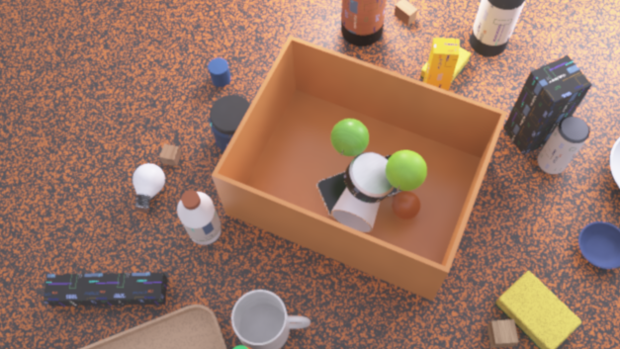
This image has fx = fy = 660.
The z-distance from the camera to the surface at (x=227, y=171) is 111.9 cm.
The ball at (x=405, y=205) sits 116.6 cm from the camera.
The estimated distance from the ball at (x=405, y=205) to the sponge at (x=538, y=312) is 27.9 cm.
